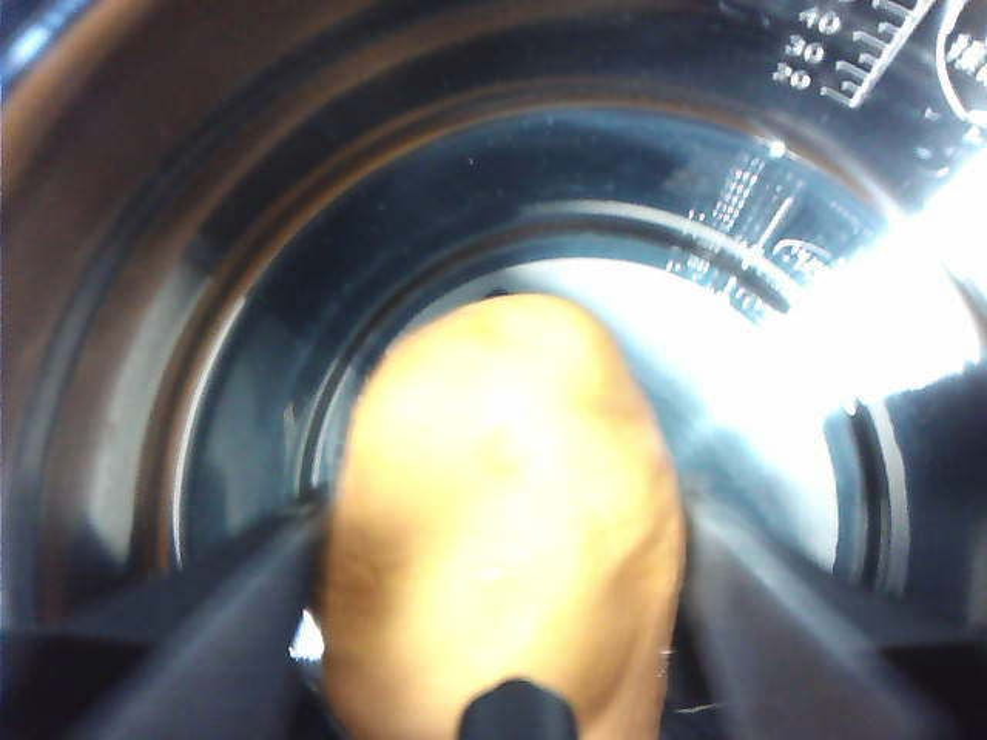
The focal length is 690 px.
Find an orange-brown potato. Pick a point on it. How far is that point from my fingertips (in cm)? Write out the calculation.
Where the fingertips would meet: at (505, 501), depth ≈ 13.4 cm
Orange-brown potato: at (501, 509), depth ≈ 9.5 cm
Forward = object depth − fingertip depth = 9.5 − 13.4 = -3.9 cm
Right of the fingertips ≈ 0.0 cm
Down from the fingertips ≈ -0.6 cm
Straight-line distance = √(forward² + right² + down²) = √((-3.9)² + 0.0² + (-0.6)²) = 3.9 cm
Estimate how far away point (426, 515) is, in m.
0.097
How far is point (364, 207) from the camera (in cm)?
15.1
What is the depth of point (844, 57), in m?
0.122
